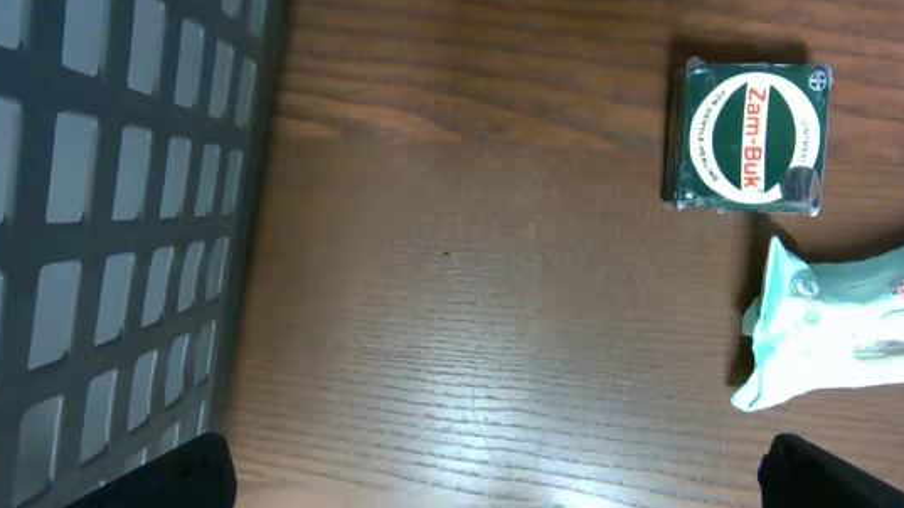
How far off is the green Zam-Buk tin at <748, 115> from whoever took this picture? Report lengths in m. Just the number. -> 0.232
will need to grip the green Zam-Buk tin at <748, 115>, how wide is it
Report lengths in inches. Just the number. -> 2.6
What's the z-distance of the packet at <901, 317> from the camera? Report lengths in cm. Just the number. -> 22.5
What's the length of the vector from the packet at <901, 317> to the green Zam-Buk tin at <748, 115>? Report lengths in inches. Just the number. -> 4.2
